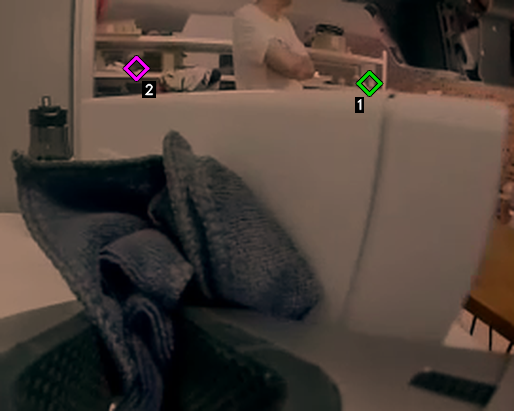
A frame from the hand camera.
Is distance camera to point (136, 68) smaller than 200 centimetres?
Nope
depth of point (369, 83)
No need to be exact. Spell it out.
Four hundred seven centimetres
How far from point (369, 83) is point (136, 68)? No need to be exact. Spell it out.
Three hundred twenty-five centimetres
